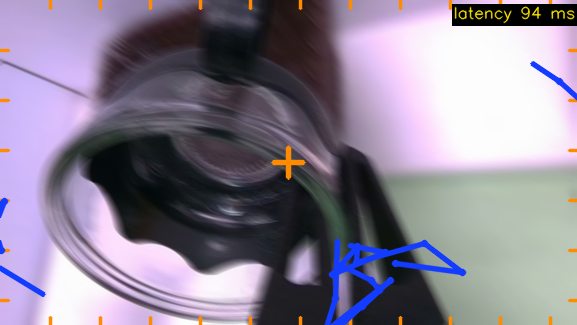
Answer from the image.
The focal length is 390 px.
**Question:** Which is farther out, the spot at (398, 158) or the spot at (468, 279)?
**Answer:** The spot at (398, 158)

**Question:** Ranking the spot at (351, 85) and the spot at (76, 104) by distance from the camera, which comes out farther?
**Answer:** The spot at (76, 104)

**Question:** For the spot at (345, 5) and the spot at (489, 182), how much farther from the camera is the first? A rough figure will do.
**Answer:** Approximately 0.08 meters

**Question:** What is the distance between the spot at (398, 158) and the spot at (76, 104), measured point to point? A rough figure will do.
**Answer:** Approximately 0.57 meters

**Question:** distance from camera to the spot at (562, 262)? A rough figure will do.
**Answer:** Approximately 0.27 meters

